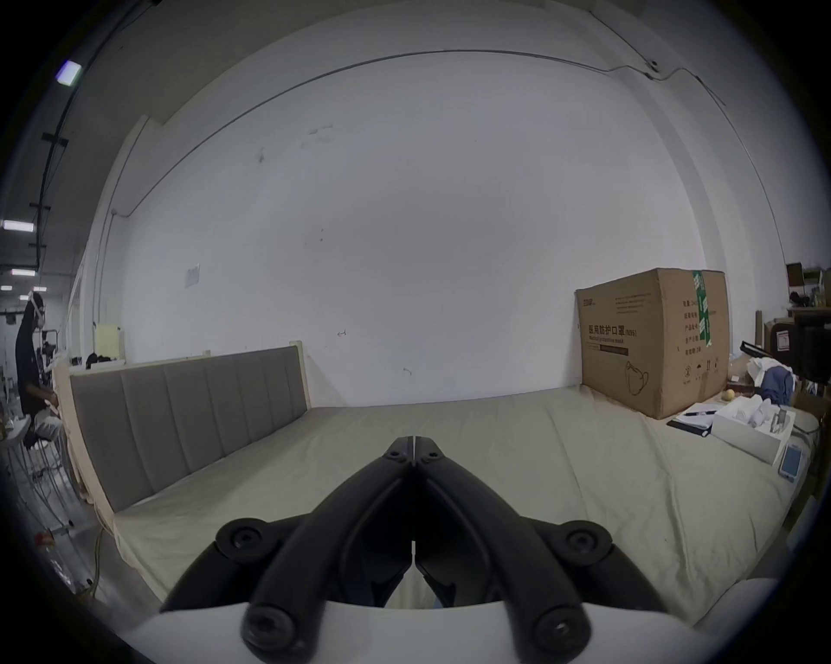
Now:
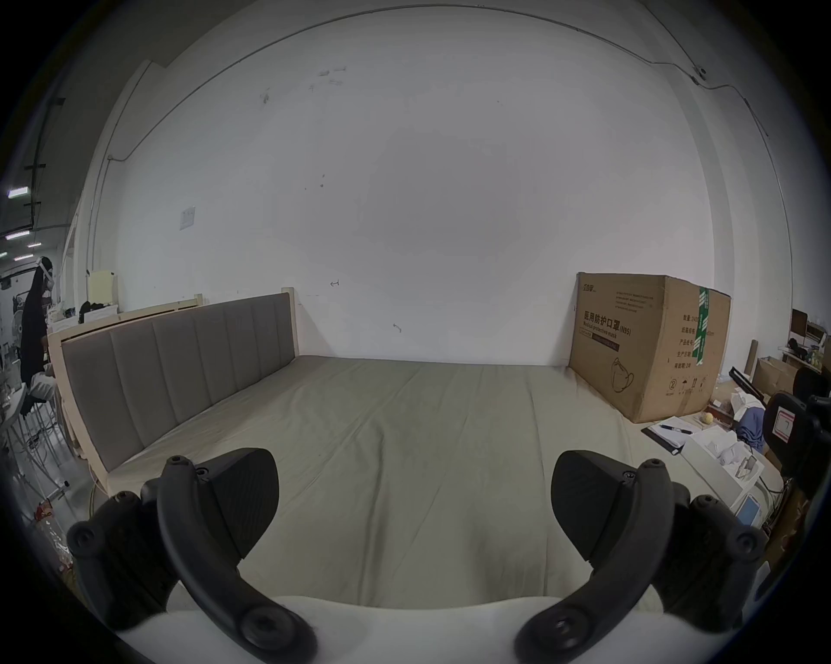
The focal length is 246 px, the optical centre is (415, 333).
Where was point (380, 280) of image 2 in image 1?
[386, 326]
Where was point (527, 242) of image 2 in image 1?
[522, 270]
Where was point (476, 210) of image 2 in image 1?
[469, 247]
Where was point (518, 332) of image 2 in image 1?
[527, 359]
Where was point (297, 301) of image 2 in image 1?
[305, 354]
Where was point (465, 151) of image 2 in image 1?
[451, 193]
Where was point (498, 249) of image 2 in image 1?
[496, 281]
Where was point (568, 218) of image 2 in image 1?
[556, 240]
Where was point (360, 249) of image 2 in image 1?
[363, 298]
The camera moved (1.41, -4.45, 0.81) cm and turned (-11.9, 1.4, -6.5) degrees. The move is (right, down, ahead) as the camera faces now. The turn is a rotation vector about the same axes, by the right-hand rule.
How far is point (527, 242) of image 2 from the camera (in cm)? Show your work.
In image 1: (522, 270)
Lens distortion: too large to triangulate
Depth ≈ 107.0 cm
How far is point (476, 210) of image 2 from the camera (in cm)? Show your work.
In image 1: (469, 247)
Lens distortion: too large to triangulate
Depth ≈ 106.7 cm
